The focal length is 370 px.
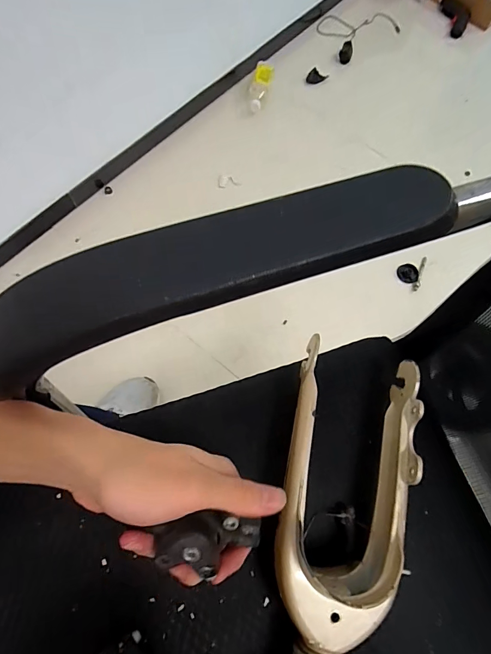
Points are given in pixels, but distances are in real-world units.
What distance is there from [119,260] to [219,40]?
120.7 cm

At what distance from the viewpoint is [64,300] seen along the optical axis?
0.18 metres

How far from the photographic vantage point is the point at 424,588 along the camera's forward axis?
350 mm

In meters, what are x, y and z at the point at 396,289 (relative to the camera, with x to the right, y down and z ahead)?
(0.403, -0.096, 0.973)

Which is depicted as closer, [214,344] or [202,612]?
[202,612]

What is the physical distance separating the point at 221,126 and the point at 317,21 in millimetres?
556

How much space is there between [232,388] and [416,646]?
28.6 centimetres

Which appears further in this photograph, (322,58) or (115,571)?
(322,58)

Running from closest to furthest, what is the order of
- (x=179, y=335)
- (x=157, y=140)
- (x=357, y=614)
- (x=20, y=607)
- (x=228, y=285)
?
(x=228, y=285) < (x=357, y=614) < (x=20, y=607) < (x=179, y=335) < (x=157, y=140)

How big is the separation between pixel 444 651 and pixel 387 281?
0.80 meters

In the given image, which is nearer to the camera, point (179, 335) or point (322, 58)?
point (179, 335)

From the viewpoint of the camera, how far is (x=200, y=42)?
1.08 m

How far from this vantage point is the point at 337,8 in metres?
1.34

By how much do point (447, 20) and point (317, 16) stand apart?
0.49m

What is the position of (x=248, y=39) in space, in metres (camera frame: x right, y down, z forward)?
(0.012, -0.858, 1.167)

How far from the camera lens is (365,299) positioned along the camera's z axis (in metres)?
1.01

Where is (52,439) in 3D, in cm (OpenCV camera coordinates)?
(-10.8, 6.4, 20.6)

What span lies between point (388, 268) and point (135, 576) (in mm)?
887

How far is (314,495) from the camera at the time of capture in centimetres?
33.2

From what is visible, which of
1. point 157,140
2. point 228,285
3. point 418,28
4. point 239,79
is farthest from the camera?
point 418,28

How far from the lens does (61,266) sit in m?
0.18

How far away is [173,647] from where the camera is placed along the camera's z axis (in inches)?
10.98

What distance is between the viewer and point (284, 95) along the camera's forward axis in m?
1.20
